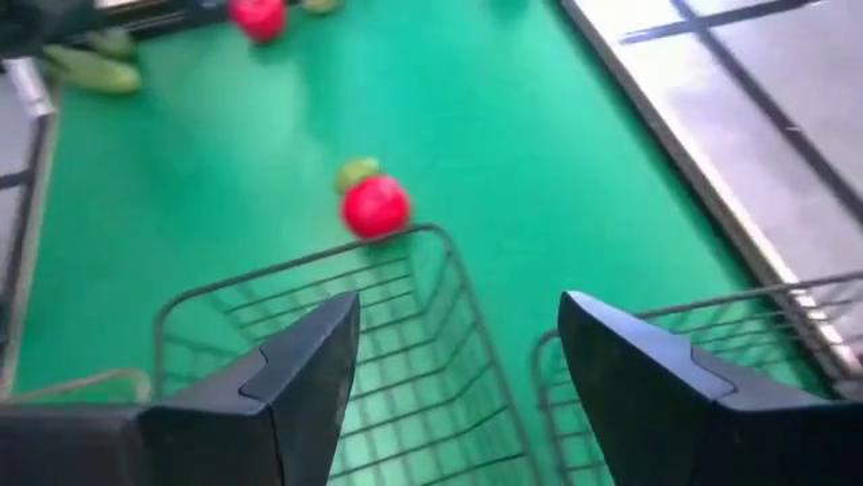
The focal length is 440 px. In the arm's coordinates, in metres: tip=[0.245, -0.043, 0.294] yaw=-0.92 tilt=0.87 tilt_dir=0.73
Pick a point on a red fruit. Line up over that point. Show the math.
Red fruit: at (375, 203)
Spot straight below the gripper: (474, 438)
Offset right in the picture ~ -0.085 m
Offset up in the picture ~ 0.197 m
Picture right, in the arm's axes = (cos(yaw), sin(yaw)) = (cos(-0.92), sin(-0.92)) = (0.606, -0.796)
Picture up, in the arm's axes = (-sin(yaw), cos(yaw)) = (0.796, 0.606)
Move = offset right * picture right + offset up * picture up = -0.085 * (0.606, -0.796) + 0.197 * (0.796, 0.606) = (0.105, 0.187) m
Goal = tip + move = (0.245, -0.043) + (0.105, 0.187) = (0.350, 0.144) m
Length of the move = sqrt(0.105**2 + 0.187**2) = 0.214 m
Lined up before the move (within 0.02 m)? 0.214 >= 0.02, so no
